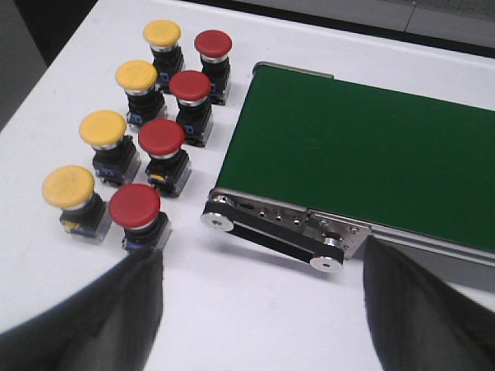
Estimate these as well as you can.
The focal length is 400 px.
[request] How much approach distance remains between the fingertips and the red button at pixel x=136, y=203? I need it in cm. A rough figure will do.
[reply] ~19 cm.
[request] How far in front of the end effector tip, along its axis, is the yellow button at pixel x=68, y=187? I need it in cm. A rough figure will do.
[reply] ~20 cm.
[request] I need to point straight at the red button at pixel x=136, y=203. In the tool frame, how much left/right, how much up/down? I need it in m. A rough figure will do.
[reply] Left 0.09 m and down 0.05 m.
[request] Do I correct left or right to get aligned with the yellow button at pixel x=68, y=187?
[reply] Left.
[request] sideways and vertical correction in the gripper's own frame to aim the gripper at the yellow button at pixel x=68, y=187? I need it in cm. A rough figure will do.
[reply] Left 15 cm and down 4 cm.
